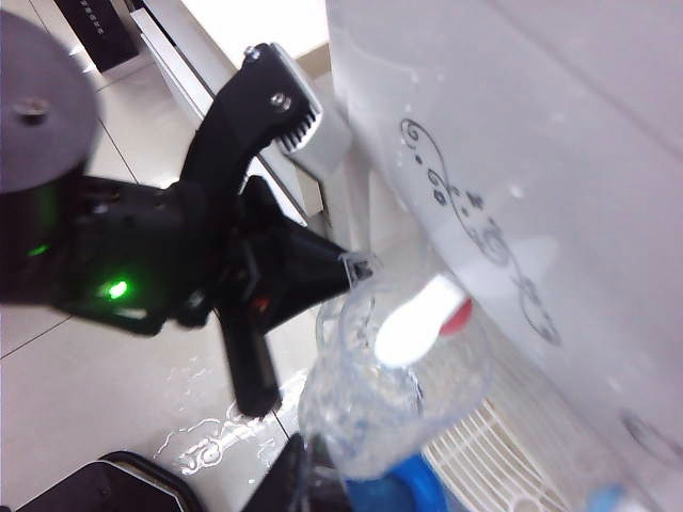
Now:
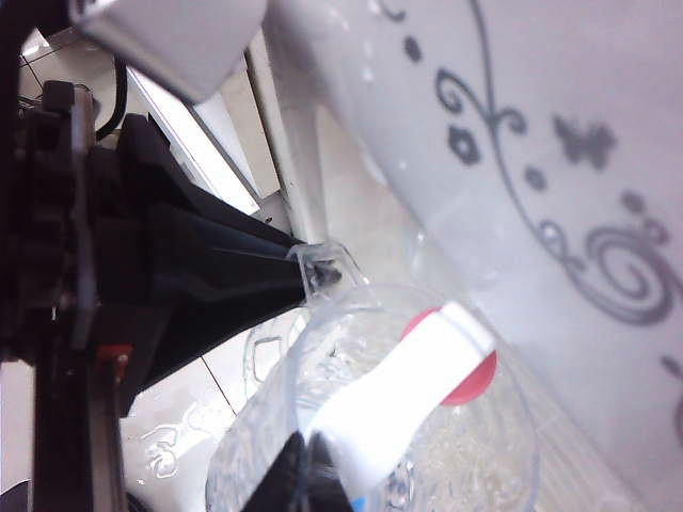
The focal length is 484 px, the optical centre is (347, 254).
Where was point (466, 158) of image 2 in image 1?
[441, 202]
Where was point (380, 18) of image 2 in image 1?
[405, 146]
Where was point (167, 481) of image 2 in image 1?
[211, 469]
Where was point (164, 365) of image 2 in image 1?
[277, 316]
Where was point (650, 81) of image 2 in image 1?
[485, 185]
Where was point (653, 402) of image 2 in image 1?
[514, 300]
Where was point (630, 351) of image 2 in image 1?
[503, 279]
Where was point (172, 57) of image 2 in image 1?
[318, 160]
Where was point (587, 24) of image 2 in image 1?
[469, 167]
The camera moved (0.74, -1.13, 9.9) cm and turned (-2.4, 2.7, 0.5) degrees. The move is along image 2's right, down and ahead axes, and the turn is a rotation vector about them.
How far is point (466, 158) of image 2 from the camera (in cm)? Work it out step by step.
Same point in image 1: (441, 202)
Lens distortion: small
With the camera's turn undone = (441, 202) rotated by (2.4, -2.7, -0.5) degrees = (417, 181)
Shift in x = 417 − 466 = -49 px
Pixels from centre = 417 − 347 = 70 px
Depth = (focal length × move right − pixels from centre × move ahead) / shift = (484 × 0.74 − 70 × 9.9) / (-49) = (358.16 − 693) / (-49) = -334.84 / (-49) = 6.8 cm
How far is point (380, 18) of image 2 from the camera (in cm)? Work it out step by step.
Same point in image 1: (405, 146)
Lens distortion: small
With the camera's turn undone = (405, 146) rotated by (2.4, -2.7, -0.5) degrees = (381, 125)
Shift in y = 125 − 18 = 107 px
Pixels from centre = 125 − 254 = -129 px
Depth = (focal length × move down − pixels from centre × move ahead) / shift = (484 × (-1.13) − (-129) × 9.9) / 107 = (-546.92 − (-1277.1)) / 107 = 730.18 / 107 = 6.8 cm
